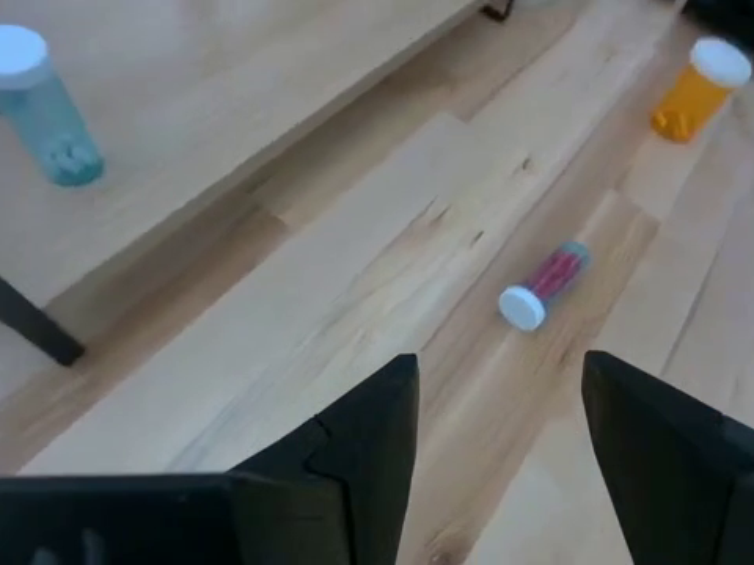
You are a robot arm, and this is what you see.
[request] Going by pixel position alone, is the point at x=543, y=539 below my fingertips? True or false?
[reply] True
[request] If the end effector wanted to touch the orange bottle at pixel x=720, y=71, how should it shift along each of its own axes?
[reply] 7.0 in to the right, 3.1 in up, 11.6 in forward
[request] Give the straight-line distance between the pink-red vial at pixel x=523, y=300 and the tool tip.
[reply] Around 6.7 in
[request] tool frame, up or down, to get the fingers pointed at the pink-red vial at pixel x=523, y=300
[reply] Down
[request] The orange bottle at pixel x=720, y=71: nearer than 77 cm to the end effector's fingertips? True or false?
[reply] True
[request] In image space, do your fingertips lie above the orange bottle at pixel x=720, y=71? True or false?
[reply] False
